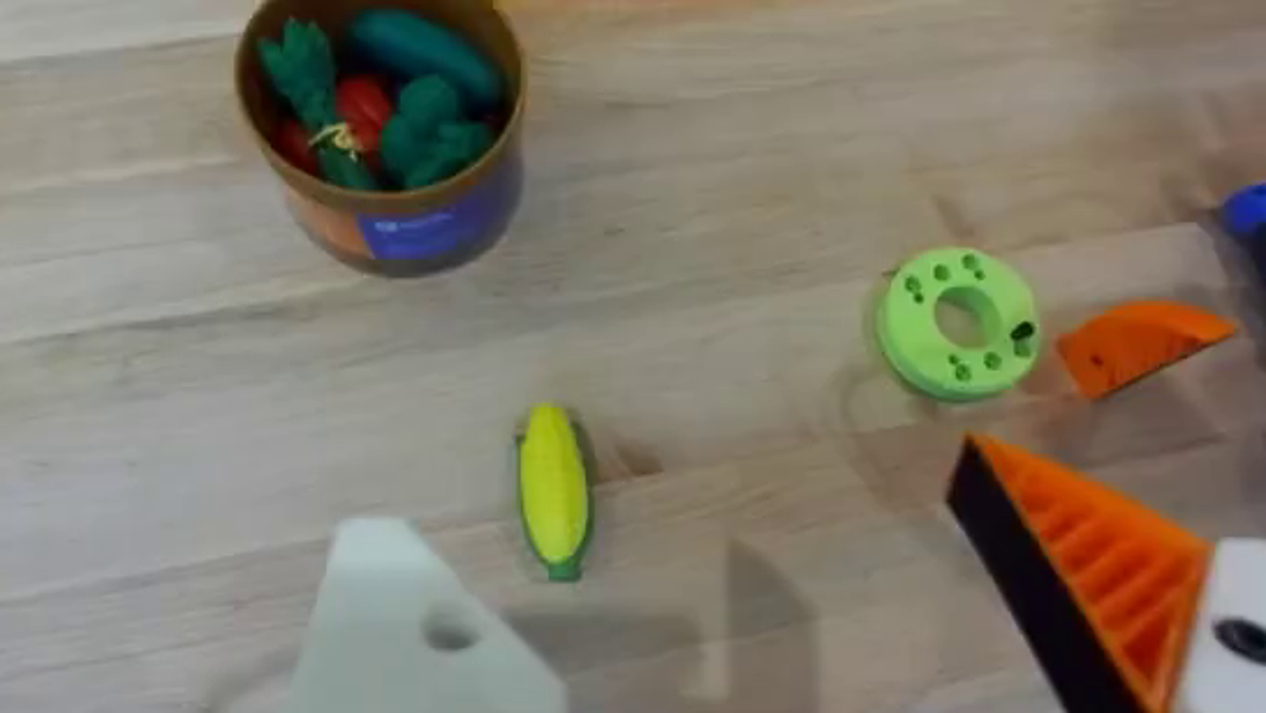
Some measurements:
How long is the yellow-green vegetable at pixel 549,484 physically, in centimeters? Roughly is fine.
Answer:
I'd put the yellow-green vegetable at pixel 549,484 at 9 centimeters.
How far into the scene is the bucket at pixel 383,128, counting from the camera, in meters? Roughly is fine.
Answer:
About 0.43 meters.
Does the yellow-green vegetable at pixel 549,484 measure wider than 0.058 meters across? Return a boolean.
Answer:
False
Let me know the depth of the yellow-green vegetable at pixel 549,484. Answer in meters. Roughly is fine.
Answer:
Depth: 0.42 meters.
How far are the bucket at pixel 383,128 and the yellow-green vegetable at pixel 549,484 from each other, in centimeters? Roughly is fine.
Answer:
The distance is about 20 centimeters.
